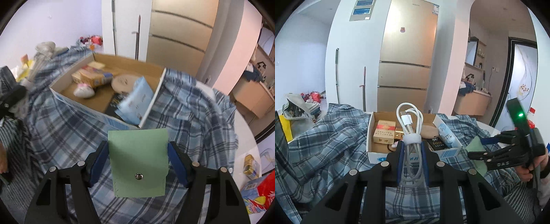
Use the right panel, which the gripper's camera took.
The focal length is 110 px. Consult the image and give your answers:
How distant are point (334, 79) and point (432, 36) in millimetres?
1457

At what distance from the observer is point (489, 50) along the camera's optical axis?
4.717 feet

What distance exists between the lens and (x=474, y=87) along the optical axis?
4.219 feet

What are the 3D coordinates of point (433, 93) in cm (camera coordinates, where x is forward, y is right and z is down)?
(151.4, 30.8, -34.0)

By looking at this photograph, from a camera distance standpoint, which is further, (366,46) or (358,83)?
(358,83)

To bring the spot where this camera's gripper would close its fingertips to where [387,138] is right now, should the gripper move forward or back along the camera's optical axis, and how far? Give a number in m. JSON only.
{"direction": "forward", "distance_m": 0.134}

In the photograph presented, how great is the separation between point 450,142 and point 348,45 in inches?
65.85

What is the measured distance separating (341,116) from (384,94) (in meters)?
0.751

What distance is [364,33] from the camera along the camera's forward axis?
1.022 metres

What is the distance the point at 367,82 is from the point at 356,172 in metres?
1.558

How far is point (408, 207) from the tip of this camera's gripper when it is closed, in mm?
122

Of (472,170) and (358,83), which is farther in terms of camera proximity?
(358,83)

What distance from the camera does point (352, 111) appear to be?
371 mm

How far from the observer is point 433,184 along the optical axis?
61 millimetres

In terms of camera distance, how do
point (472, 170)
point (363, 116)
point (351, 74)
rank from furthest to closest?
point (351, 74)
point (363, 116)
point (472, 170)

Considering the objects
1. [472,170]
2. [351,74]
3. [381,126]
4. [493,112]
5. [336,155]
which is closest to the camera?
[472,170]

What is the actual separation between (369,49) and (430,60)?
88.1 centimetres

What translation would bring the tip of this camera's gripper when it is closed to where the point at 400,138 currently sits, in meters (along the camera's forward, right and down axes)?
(0.132, -0.029, 0.022)

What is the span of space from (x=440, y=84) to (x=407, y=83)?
510 mm

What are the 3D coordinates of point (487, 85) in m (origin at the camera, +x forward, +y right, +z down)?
(1.670, 1.509, -0.628)

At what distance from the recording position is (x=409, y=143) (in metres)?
0.119

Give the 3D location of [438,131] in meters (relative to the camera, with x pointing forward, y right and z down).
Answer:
(0.325, 0.083, 0.046)

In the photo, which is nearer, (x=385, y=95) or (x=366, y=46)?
(x=385, y=95)

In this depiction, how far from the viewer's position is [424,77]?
3.426 ft

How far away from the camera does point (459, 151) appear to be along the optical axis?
0.261 meters

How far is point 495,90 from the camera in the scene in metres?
1.505

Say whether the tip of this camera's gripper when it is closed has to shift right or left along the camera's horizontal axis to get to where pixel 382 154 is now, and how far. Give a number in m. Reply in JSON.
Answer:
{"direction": "left", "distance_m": 0.060}
